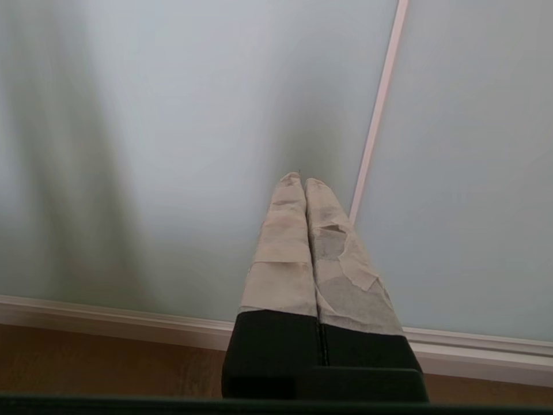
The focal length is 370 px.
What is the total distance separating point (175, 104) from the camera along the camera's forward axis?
586 millimetres

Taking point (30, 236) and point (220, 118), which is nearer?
point (220, 118)

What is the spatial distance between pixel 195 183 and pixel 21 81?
31.8 centimetres

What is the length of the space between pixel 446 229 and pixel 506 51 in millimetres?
306

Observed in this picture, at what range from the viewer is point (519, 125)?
567 millimetres

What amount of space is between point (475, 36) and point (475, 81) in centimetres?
6.2

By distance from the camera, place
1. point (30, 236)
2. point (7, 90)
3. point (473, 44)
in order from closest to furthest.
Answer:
1. point (473, 44)
2. point (7, 90)
3. point (30, 236)

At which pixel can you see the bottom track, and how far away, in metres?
(70,319), 0.910 metres

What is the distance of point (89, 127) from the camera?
2.030 ft

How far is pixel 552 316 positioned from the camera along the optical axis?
79.6 cm

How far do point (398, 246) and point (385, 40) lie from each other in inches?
14.67

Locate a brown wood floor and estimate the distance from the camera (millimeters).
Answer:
[40,357], 872 millimeters

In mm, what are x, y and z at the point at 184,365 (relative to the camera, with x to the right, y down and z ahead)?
(-219, 378, 882)

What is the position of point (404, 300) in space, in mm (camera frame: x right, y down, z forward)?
(272, 196, 791)

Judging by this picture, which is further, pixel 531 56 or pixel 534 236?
pixel 534 236

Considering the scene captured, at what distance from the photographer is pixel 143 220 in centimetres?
72.5

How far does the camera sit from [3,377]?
0.830 meters

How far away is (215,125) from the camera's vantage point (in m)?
0.602

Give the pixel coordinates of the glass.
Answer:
(156, 143)

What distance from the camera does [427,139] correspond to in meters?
0.589
